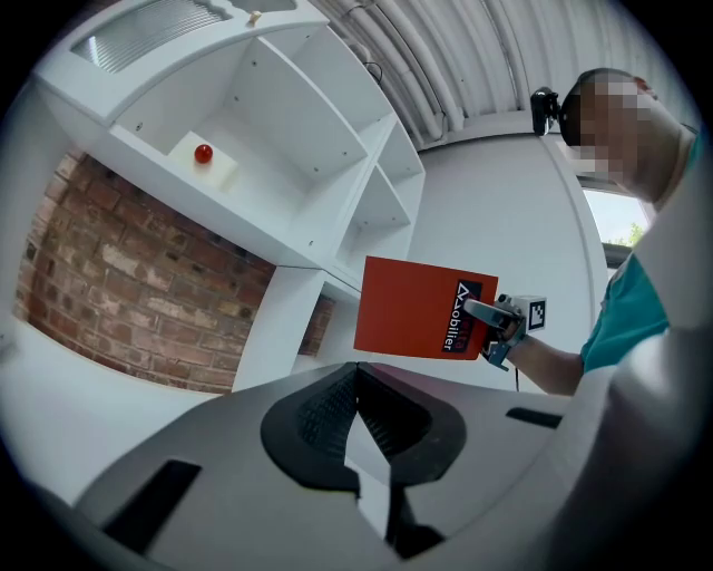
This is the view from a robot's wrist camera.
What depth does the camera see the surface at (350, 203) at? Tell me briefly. Roughly 34.1 cm.
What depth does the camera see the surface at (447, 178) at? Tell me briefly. Roughly 100.1 cm.
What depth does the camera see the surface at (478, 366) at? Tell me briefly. Roughly 54.2 cm.
